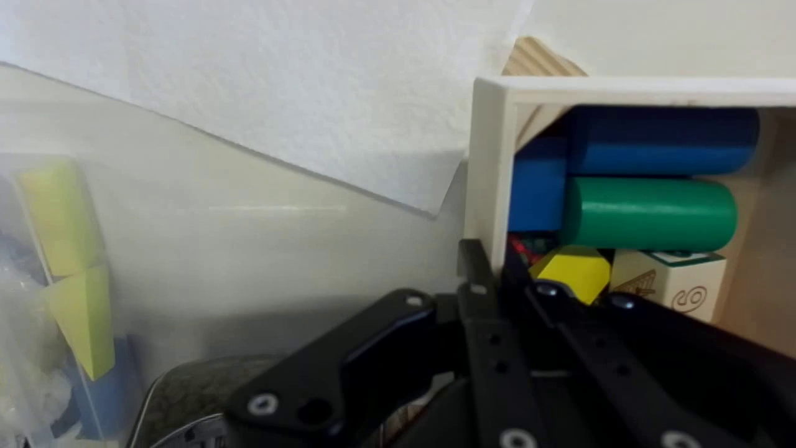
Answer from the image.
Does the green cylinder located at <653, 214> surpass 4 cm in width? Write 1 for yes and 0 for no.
0
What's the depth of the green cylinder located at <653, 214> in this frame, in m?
Around 0.167 m.
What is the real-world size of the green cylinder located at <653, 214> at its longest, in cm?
Around 6.1 cm.
